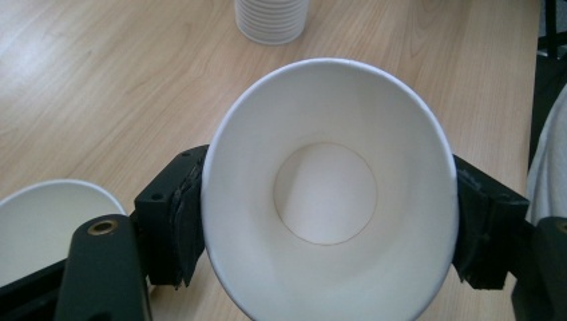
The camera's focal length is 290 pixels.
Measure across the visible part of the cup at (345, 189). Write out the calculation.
Actual size ≈ 6.9 cm
Edges: (202, 189), (455, 189)
Size in the image = 455 − 202 = 253 px
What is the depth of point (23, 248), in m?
0.155
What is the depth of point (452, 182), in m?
0.078
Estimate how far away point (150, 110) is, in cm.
24.9
